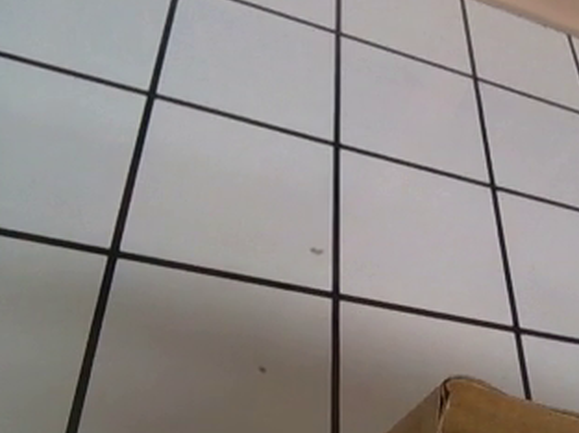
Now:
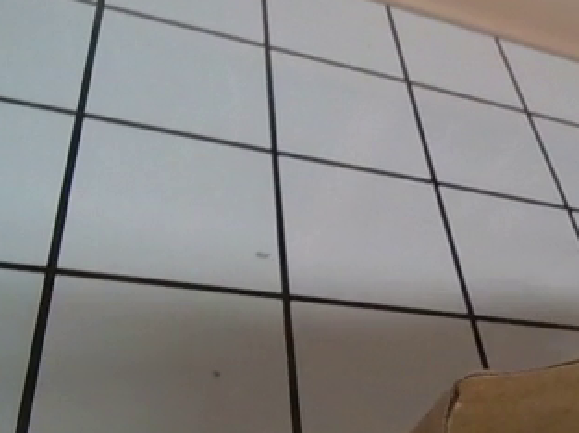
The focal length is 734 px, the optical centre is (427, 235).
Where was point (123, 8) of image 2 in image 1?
out of view
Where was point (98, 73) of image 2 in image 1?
[172, 53]
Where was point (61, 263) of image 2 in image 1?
[124, 247]
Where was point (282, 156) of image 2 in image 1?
[343, 149]
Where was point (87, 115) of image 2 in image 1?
[158, 96]
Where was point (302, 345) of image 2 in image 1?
[347, 346]
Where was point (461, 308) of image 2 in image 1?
[507, 319]
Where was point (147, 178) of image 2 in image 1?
[211, 164]
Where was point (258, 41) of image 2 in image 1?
[329, 27]
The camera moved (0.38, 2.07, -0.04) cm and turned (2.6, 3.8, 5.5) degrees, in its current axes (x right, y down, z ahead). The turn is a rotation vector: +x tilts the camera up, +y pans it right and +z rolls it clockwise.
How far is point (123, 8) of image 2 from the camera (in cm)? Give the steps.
Match in image 1: out of view, so can't triangulate
Depth ~ 43.4 cm
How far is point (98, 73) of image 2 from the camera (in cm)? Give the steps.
Match in image 1: (172, 53)
Lens distortion: small
Without the rotation = (172, 53) rotated by (-2.6, -3.8, -5.5) degrees = (104, 112)
Parallax in y = 112 - 73 = 39 px
Pixels from centre = 112 - 235 = -123 px
Depth = (focal length * move down - pixels from centre * move ahead) / parallax = (734 * 2.07 - (-123) * (-0.04)) / 39 = (1519.38 - 4.92) / 39 = 1514.46 / 39 = 38.8 cm
